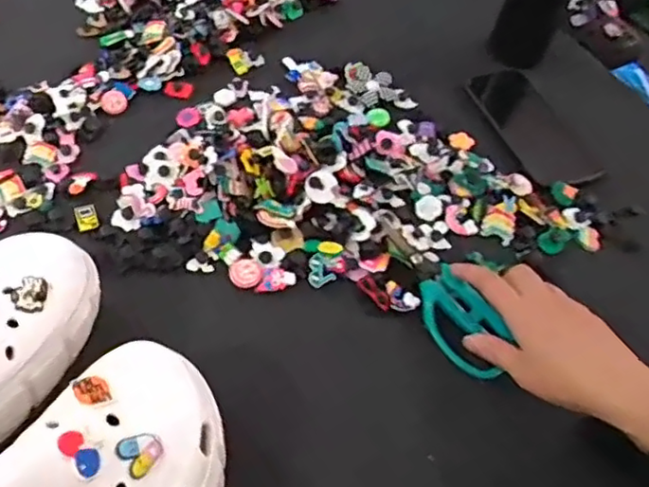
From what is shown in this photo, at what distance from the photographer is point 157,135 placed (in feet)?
1.932

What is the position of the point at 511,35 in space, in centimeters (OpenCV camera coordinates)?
(21.6, -25.0, 74.4)

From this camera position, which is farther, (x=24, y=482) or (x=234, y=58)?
(x=234, y=58)

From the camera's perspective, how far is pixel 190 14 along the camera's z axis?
0.685 m

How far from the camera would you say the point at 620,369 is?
43.2 centimetres

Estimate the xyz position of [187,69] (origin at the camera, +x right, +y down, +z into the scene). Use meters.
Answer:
(-0.154, -0.194, 0.645)

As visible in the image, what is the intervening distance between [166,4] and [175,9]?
20 millimetres

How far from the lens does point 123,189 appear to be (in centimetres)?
53.8

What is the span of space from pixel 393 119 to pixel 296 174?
0.162 m

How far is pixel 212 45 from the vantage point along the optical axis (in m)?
0.667

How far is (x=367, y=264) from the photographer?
0.530 m

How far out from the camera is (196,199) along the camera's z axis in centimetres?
52.0

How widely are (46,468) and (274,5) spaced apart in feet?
1.941

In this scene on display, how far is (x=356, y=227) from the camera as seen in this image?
1.789 ft

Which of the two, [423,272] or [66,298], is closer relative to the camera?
[66,298]

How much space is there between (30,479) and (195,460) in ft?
0.310

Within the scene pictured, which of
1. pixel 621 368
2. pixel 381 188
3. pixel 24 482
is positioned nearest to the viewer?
pixel 24 482

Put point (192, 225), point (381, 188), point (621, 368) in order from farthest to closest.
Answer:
point (381, 188) → point (192, 225) → point (621, 368)

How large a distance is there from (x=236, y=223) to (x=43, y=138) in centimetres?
21.8

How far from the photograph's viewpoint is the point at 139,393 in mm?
357

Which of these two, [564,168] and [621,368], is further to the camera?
[564,168]

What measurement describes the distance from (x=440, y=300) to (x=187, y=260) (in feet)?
0.688

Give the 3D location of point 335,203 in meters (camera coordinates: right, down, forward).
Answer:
(0.007, -0.038, 0.552)
